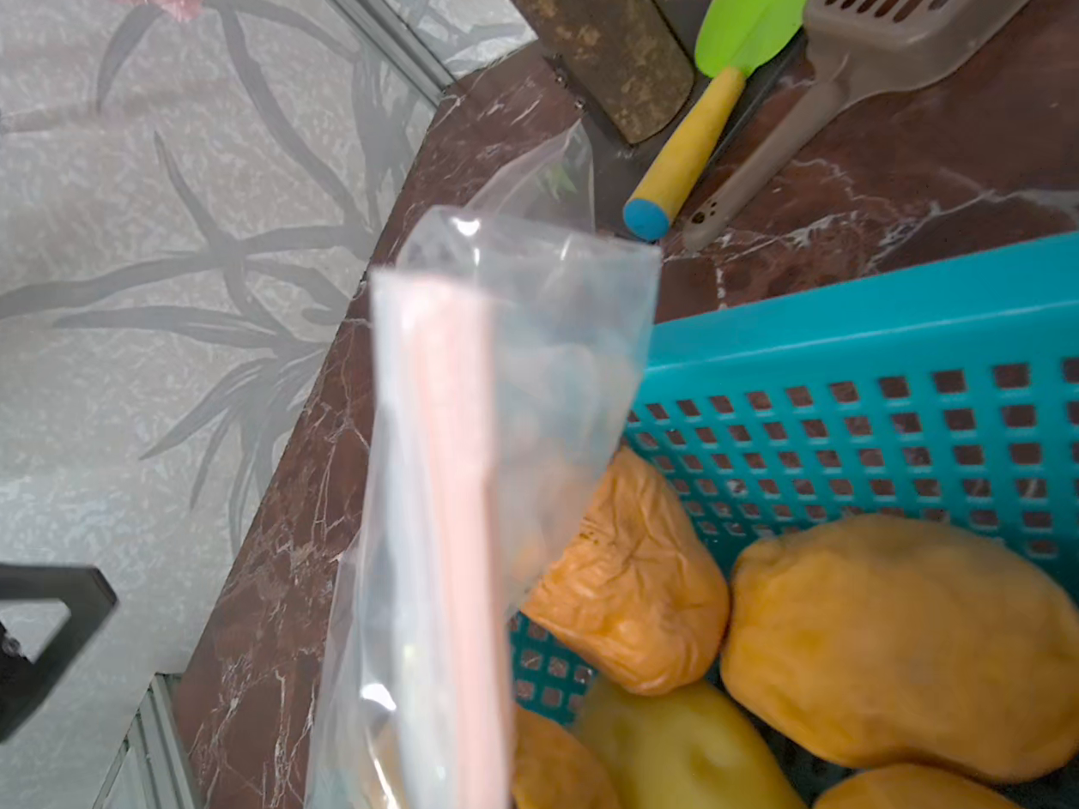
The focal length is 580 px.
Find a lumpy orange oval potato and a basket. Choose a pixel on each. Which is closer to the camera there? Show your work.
Lumpy orange oval potato: at (629, 595), depth ≈ 17.5 cm
Basket: at (1058, 395), depth ≈ 12.4 cm
Comparison: 12.4 < 17.5
Answer: basket
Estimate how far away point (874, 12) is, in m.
0.259
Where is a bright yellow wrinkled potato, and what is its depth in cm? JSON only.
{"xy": [909, 645], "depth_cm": 14.4}
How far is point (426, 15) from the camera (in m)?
0.621
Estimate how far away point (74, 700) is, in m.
0.629
